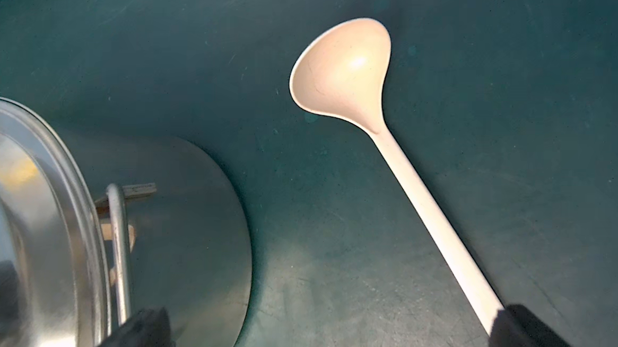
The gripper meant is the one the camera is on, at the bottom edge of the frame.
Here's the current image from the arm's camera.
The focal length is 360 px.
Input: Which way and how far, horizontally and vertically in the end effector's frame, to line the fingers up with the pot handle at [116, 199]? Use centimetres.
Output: 12.7 centimeters to the left and 3.8 centimeters down
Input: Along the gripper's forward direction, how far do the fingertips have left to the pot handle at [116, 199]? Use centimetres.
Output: 10.9 centimeters
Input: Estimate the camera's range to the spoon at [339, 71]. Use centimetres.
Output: 30.4 centimeters
